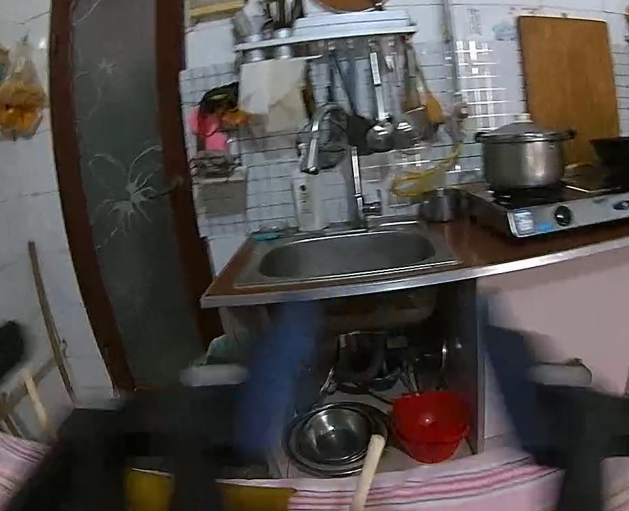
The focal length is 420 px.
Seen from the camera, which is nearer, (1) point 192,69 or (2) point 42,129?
(1) point 192,69

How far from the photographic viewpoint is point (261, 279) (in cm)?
99.0

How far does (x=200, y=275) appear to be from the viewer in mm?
1543

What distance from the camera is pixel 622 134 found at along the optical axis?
1.275 metres

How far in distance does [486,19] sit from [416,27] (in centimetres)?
28.9

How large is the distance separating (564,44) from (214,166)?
1.341 meters

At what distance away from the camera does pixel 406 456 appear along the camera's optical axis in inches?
42.65

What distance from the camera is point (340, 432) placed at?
3.837 ft

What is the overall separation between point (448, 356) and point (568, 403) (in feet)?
3.903

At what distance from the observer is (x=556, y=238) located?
901 millimetres

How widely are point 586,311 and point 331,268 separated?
2.290ft

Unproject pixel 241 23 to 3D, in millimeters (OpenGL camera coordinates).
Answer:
(-274, 754, -1221)

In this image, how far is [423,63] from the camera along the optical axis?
4.146ft

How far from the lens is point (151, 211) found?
149.8 centimetres

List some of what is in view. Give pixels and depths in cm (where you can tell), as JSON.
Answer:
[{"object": "gas stove", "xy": [587, 203], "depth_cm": 88.1}, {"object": "steel sink", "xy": [344, 257], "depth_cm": 107.1}, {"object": "pot", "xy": [523, 153], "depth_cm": 95.4}, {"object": "red bowl", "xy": [429, 423], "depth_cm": 110.0}, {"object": "wall rack", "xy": [362, 24], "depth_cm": 119.5}, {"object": "similar wooden utensil", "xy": [358, 507]}]

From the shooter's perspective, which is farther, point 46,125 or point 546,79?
point 46,125

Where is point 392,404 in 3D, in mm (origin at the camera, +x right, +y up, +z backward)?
(206, -434, -1132)

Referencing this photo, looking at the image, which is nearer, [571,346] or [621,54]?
[571,346]
